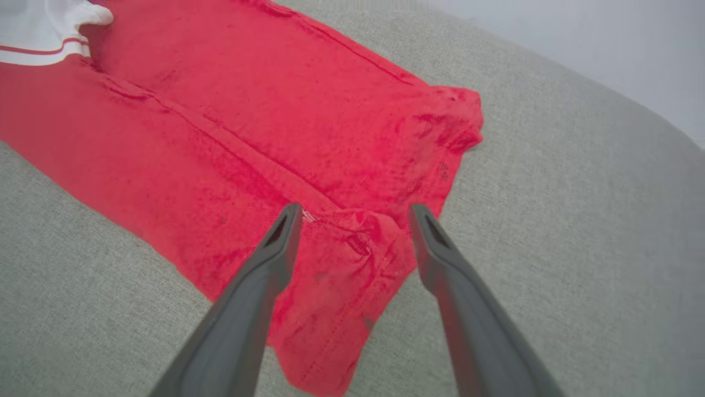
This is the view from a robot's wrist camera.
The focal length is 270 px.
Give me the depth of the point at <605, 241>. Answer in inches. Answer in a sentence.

Relative to the camera, the point at <605, 241> sits at a depth of 8.0 inches.

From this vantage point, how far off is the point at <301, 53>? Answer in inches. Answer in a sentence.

From where the picture was taken, the point at <301, 53> is about 9.3 inches away.

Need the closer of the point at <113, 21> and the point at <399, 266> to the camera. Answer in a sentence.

Between the point at <113, 21> and the point at <399, 266>, the one that comes first in depth is the point at <399, 266>.

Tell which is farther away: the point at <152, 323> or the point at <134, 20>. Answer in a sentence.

Comparing the point at <152, 323> with the point at <134, 20>, the object at greater depth is the point at <134, 20>.

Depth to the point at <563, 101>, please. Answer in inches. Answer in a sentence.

Along the camera's viewing axis, the point at <563, 101> is 10.1 inches out.

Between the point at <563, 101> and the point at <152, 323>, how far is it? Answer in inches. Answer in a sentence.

Measured point to point, the point at <152, 323> and the point at <563, 101> are 15.0 inches apart.

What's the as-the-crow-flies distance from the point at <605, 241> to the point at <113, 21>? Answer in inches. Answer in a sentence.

The distance separating the point at <605, 241> and the point at <113, 21> is roughly 17.9 inches.

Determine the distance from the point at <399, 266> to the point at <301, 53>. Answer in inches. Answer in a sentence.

Measured point to point, the point at <399, 266> and the point at <301, 53> are 7.7 inches apart.

